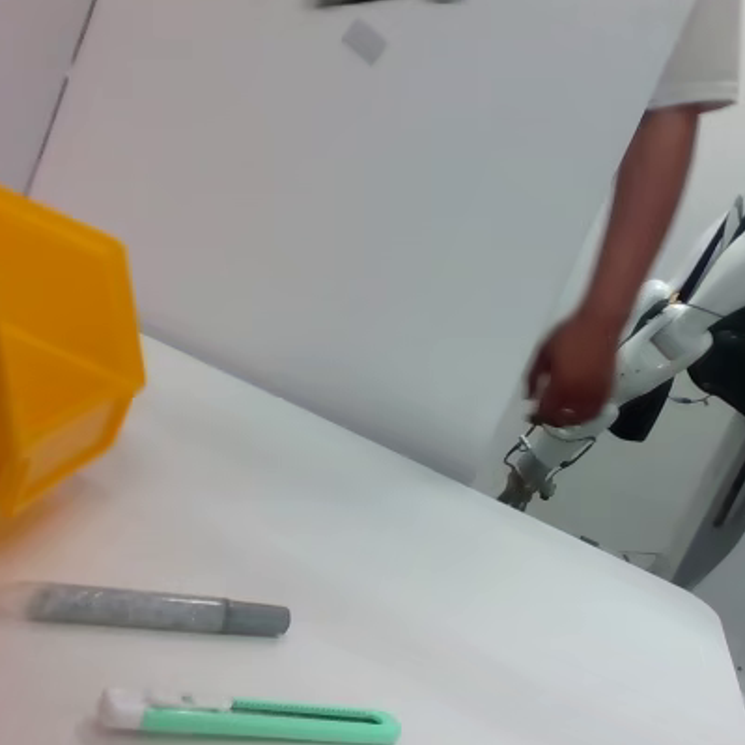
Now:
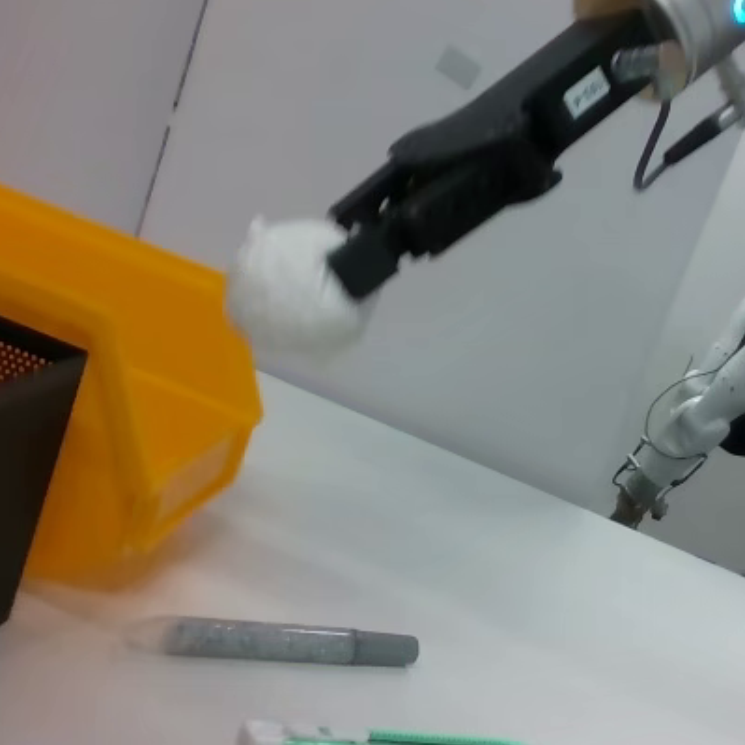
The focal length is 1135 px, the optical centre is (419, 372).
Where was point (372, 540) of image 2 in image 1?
[252, 511]
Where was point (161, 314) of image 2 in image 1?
[43, 274]
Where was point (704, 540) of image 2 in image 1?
[590, 520]
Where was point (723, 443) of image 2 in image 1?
[611, 427]
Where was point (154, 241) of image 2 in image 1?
[44, 202]
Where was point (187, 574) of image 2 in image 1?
[58, 538]
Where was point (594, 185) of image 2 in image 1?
[492, 169]
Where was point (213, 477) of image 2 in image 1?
[90, 442]
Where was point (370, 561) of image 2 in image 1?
[248, 531]
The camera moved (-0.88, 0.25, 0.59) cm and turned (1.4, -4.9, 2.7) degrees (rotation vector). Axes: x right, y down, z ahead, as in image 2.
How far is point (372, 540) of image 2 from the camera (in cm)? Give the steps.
In image 1: (252, 511)
Lens distortion: small
With the camera's turn undone = (252, 511) rotated by (-1.4, 4.9, -2.7) degrees = (357, 543)
Shift in x = 357 - 372 = -15 px
Pixels from centre = 357 - 419 = -62 px
Depth = (focal length · move right - pixels from centre · move ahead) / shift = (1135 · (-0.88) - (-62) · 0.59) / (-15) = (-998.8 - (-36.58)) / (-15) = -962.22 / (-15) = 64.1 cm
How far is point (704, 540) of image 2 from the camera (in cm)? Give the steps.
In image 1: (590, 520)
Lens distortion: small
With the camera's turn undone = (590, 520) rotated by (-1.4, 4.9, -2.7) degrees = (699, 540)
Shift in x = 699 - 704 = -5 px, too small to triangulate
Estimated depth ≈ 259.9 cm
